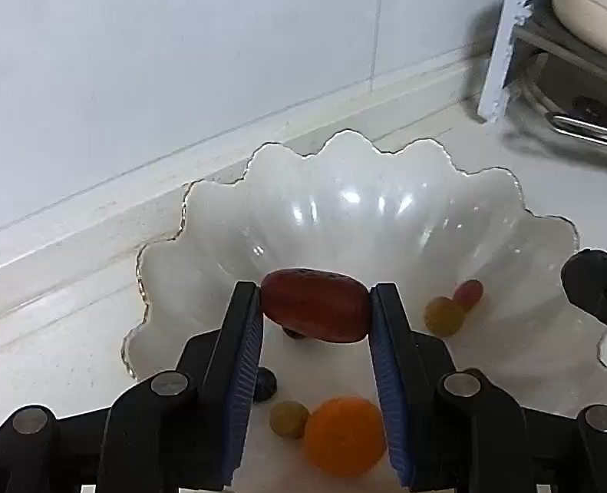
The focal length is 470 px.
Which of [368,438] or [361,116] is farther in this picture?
[361,116]

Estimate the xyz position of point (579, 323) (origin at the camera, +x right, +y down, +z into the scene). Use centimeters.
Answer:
(17.1, 5.4, 25.8)

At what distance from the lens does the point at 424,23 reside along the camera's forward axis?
41.0 cm

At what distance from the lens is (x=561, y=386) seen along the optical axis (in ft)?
0.800

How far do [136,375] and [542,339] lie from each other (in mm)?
242

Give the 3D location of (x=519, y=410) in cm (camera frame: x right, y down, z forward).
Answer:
(3.7, 3.0, 7.3)

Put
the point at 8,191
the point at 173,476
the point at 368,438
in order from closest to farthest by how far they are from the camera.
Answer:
the point at 173,476 → the point at 368,438 → the point at 8,191

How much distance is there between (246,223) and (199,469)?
0.851 ft

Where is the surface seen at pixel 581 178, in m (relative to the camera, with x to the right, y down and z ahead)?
(0.287, -0.061, 0.425)

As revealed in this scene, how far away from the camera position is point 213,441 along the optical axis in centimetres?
7.5

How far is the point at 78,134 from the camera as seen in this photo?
0.282 metres

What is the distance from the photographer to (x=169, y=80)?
0.298 metres

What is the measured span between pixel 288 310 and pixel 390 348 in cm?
3.4

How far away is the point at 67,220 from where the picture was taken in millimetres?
313

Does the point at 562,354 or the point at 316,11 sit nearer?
the point at 562,354

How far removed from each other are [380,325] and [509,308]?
0.765ft

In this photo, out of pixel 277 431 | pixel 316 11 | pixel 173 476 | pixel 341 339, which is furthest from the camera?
pixel 316 11

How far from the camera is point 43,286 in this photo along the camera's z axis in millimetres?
324

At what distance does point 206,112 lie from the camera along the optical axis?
1.100 ft

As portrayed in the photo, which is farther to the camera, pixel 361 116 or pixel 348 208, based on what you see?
pixel 361 116

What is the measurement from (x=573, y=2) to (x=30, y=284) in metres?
0.515

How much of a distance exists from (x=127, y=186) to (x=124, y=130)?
46 mm

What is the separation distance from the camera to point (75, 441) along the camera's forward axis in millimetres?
73
